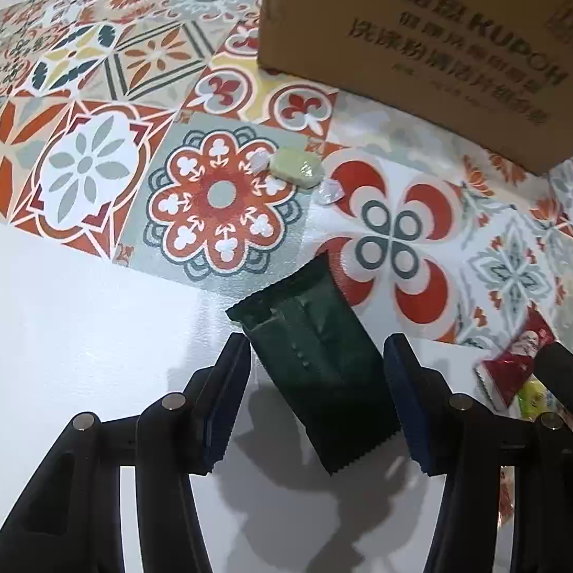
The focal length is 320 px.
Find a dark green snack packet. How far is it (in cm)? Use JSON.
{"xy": [310, 341], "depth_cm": 13.4}
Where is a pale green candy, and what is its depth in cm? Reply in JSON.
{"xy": [299, 167], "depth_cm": 16.0}
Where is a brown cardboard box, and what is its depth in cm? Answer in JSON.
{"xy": [447, 13], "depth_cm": 11.3}
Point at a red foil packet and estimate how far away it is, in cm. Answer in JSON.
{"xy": [502, 374], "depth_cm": 14.6}
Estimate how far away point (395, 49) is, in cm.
14.7
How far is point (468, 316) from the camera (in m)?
0.17
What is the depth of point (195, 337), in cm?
13.7
